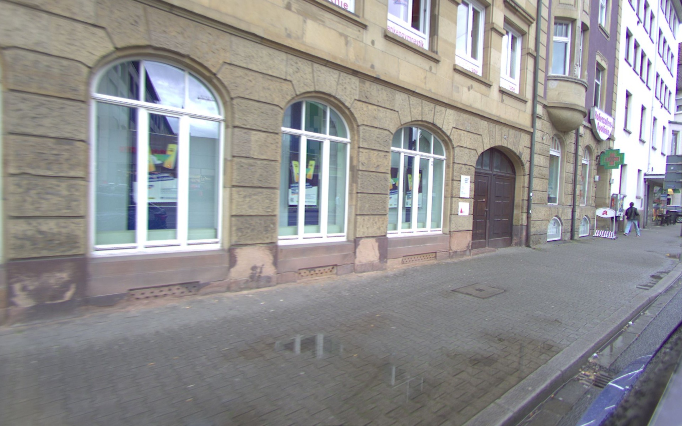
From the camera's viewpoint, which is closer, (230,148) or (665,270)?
(230,148)

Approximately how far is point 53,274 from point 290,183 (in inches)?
133

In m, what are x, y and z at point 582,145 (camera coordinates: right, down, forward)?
(9.51, -2.38, 13.63)

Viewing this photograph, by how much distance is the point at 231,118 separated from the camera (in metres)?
4.74

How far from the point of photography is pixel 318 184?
20.8 feet

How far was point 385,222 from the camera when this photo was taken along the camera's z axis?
21.9 feet

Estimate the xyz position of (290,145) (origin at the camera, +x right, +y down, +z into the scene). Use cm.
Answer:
(-78, -105, 602)

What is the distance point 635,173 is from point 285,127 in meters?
22.1

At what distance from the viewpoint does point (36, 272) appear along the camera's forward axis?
345cm

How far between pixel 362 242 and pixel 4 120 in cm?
486

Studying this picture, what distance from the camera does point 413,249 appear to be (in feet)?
23.9

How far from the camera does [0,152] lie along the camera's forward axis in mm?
3368

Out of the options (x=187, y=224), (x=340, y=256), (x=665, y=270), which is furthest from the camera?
(x=665, y=270)

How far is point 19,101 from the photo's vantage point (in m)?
3.33

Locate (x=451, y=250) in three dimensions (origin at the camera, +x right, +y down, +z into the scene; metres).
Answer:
(2.66, 0.93, 8.18)

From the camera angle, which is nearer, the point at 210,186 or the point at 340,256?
the point at 210,186

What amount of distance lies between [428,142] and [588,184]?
11.0 meters

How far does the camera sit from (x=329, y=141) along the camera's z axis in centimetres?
650

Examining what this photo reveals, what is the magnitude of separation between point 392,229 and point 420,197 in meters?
1.50

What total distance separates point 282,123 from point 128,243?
255 centimetres

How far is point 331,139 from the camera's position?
19.8 ft

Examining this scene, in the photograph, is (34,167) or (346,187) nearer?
(34,167)

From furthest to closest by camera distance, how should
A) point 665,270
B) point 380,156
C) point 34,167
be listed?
point 665,270, point 380,156, point 34,167
